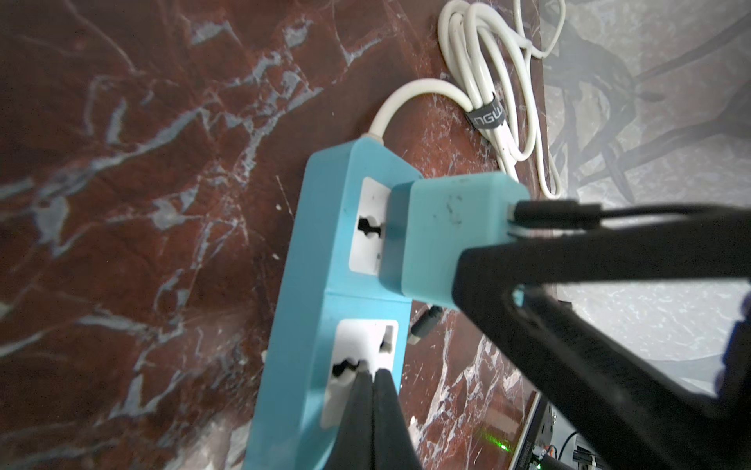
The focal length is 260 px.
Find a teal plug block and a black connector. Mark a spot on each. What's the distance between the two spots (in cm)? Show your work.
Teal plug block: at (327, 294), depth: about 8.8 cm
Black connector: at (431, 317), depth: about 13.2 cm
Offset across the image: about 4.9 cm
Depth offset = 13.2 - 8.8 = 4.4 cm
Total distance = sqrt(offset across the image^2 + depth offset^2) = sqrt(4.9^2 + 4.4^2) = 6.6 cm
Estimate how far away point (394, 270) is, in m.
0.101
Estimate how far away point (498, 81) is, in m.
0.254
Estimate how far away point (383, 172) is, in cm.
10.6
